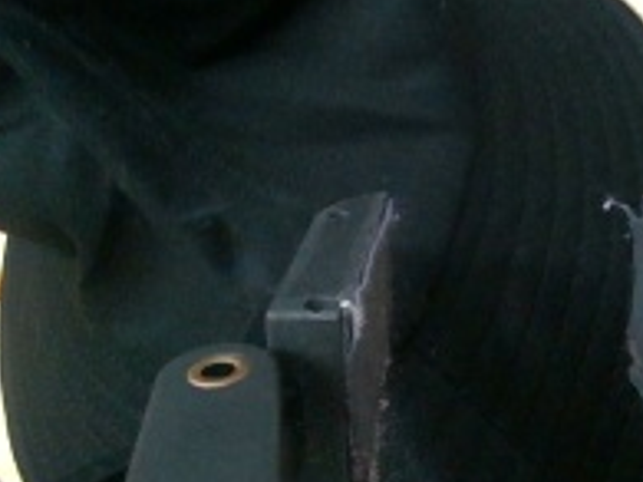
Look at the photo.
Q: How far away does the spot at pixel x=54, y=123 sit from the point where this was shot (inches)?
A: Depth: 6.0 inches.
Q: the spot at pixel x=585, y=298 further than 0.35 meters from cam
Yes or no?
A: No
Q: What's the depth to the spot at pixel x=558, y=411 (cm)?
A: Around 15.6 centimeters.
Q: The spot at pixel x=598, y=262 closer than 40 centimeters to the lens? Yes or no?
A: Yes
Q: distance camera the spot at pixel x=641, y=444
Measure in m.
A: Somewhere near 0.148 meters.
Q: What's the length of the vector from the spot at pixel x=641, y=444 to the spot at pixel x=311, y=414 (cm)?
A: Straight line: 10.3 centimeters.
